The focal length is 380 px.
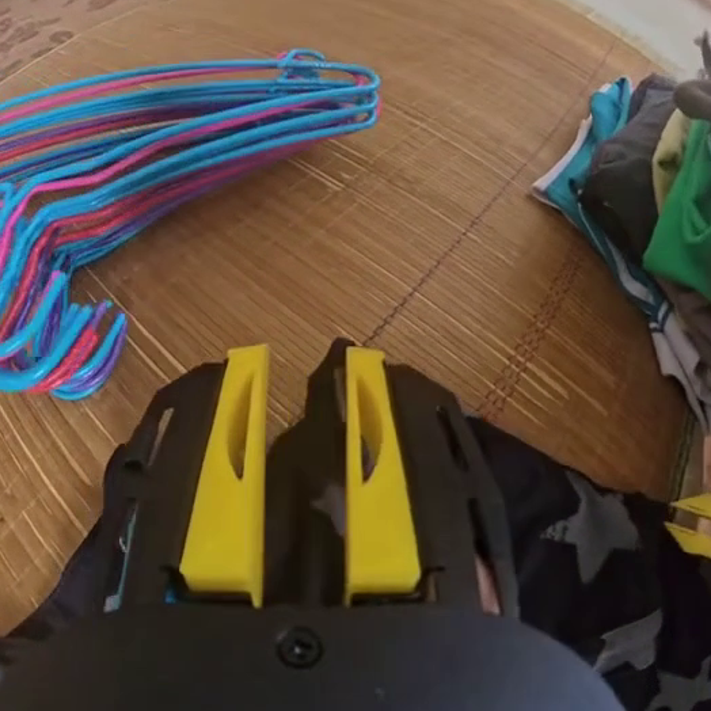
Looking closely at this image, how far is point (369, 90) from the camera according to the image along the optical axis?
0.868ft

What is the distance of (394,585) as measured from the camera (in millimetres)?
62

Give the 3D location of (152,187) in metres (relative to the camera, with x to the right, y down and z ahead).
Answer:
(-0.143, -0.120, 0.232)

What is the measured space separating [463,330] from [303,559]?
0.674 ft

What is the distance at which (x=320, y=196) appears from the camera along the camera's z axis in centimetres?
33.7

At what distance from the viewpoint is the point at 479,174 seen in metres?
0.380

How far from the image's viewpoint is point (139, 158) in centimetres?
20.5

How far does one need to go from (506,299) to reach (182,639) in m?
0.331

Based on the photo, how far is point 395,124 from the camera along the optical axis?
0.395m

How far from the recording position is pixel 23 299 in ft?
0.602

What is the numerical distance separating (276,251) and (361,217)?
8.6 centimetres

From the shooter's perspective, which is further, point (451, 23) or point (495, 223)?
point (451, 23)

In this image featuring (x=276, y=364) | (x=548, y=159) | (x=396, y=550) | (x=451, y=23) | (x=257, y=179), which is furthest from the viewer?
(x=451, y=23)

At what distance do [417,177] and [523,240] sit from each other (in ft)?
0.405

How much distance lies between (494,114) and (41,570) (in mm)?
675

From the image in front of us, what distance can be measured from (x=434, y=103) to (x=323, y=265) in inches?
11.98

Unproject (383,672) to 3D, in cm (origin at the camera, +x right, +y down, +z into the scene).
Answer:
(0.5, 4.5, 4.4)

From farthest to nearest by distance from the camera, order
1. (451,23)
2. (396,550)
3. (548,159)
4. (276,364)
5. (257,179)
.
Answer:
(451,23) → (548,159) → (257,179) → (276,364) → (396,550)

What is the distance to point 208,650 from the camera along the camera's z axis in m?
0.044

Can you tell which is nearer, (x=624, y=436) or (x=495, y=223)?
(x=624, y=436)

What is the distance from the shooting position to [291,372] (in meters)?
0.268

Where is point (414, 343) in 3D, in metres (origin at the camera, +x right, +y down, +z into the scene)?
(0.045, -0.009, 0.290)

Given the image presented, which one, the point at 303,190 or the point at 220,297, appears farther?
the point at 303,190
